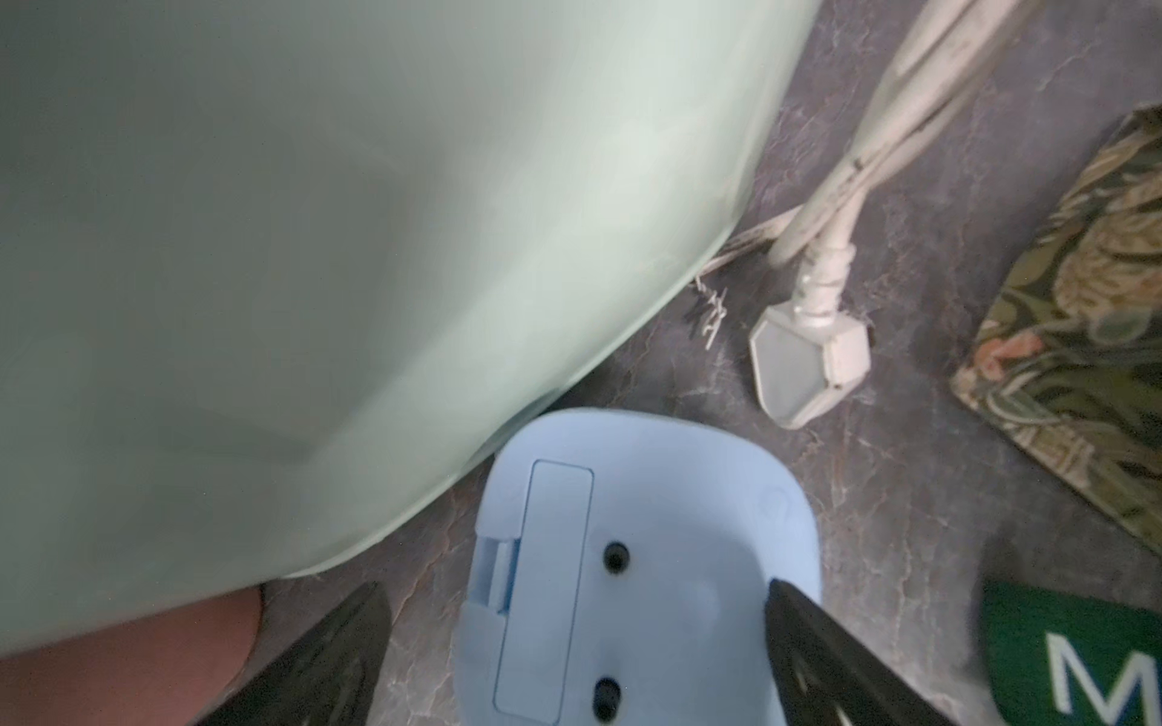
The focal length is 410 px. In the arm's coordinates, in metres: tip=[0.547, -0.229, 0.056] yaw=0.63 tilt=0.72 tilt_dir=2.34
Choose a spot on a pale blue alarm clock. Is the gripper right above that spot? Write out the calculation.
Pale blue alarm clock: pixel (636, 565)
Spot straight below the gripper: (580, 590)
Offset right in the picture ≈ 0.014 m
Offset up in the picture ≈ 0.004 m
Picture right, in the arm's axes = (cos(yaw), sin(yaw)) = (cos(0.63), sin(0.63)) = (0.808, 0.589)
Picture up, in the arm's axes = (-sin(yaw), cos(yaw)) = (-0.589, 0.808)
Move = offset right * picture right + offset up * picture up = 0.014 * (0.808, 0.589) + 0.004 * (-0.589, 0.808) = (0.009, 0.011) m
Target = tip + move = (0.547, -0.229) + (0.009, 0.011) = (0.556, -0.218) m
Length of the move = sqrt(0.009^2 + 0.011^2) = 0.014 m
Lined up (within 0.02 m)? 0.014 < 0.02, so yes
